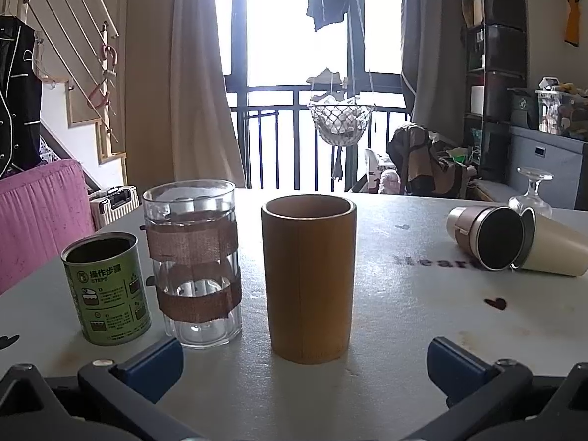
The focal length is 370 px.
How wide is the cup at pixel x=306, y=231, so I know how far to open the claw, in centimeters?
Approximately 6.4 cm.
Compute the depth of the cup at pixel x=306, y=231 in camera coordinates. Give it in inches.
Somewhere near 9.5 in.
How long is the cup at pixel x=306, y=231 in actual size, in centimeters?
It comes to about 13.2 cm.
